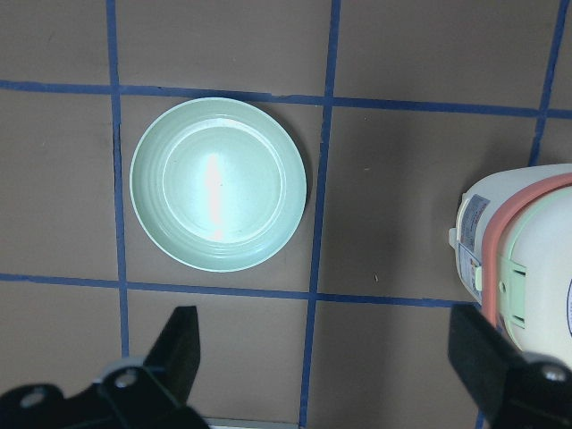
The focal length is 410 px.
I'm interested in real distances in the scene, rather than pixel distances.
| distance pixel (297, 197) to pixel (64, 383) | 39.4 centimeters. |
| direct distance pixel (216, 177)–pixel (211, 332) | 19.7 centimeters. |
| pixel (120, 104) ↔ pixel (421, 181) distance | 36.1 centimeters. |
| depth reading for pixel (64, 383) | 54.1 centimeters. |
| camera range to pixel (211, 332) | 52.4 centimeters. |
